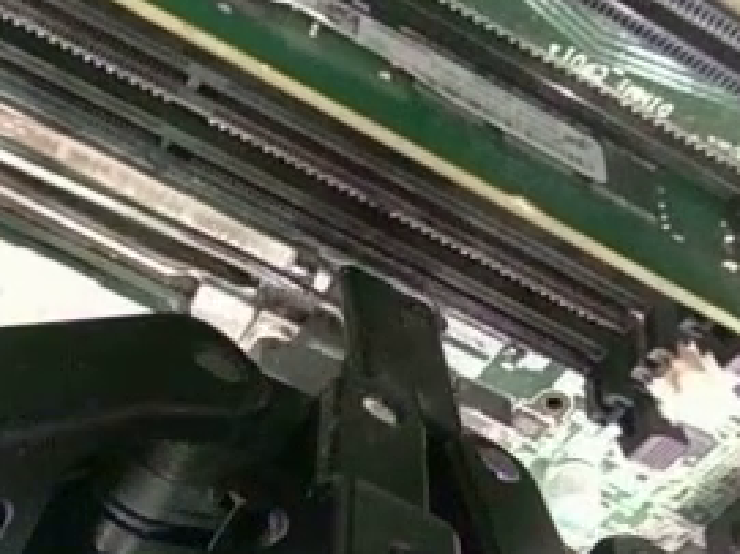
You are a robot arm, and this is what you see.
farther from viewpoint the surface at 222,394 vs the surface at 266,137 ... The surface at 266,137.
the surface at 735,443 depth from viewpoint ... 7.1 in.
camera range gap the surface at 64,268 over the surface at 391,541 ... 2.7 in.
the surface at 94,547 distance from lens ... 4.2 in.
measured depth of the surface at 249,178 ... 6.1 in.
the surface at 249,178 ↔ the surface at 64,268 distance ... 1.3 in.
